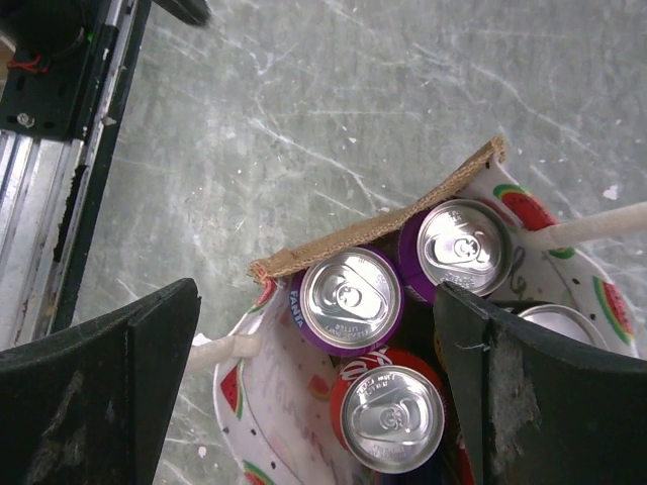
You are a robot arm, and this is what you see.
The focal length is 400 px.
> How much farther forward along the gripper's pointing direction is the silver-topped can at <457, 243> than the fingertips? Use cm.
Approx. 5.3 cm.
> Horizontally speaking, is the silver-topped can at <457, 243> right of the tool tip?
yep
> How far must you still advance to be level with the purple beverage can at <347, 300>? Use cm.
Around 2.7 cm forward.
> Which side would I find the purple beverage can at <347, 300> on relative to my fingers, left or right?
Right, as far as I can tell.
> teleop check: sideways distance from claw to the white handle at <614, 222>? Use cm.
10.9 cm right, more or less.
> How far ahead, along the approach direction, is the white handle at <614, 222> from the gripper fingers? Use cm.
1.7 cm forward.
